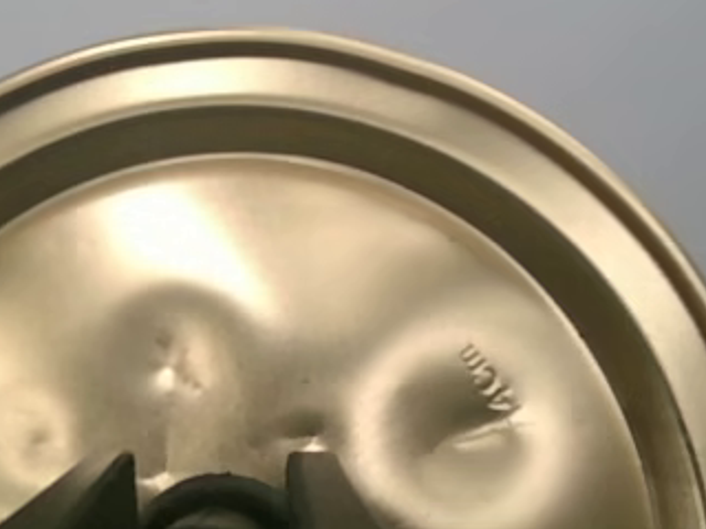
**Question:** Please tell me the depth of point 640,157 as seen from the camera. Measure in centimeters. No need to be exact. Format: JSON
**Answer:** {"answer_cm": 43}

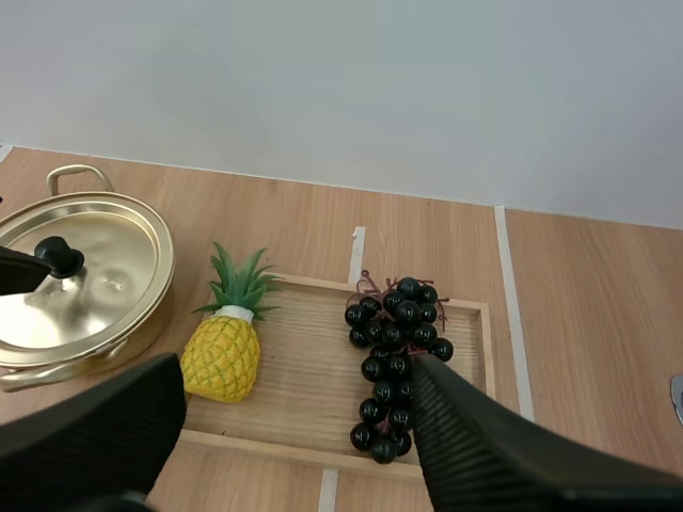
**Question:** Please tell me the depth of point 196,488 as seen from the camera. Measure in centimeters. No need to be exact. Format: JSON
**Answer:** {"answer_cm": 32}

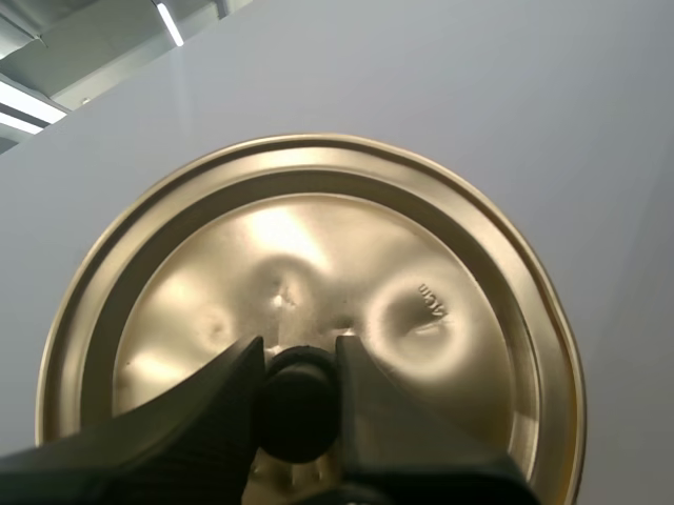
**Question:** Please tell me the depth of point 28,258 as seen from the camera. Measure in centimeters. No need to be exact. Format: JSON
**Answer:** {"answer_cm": 35}

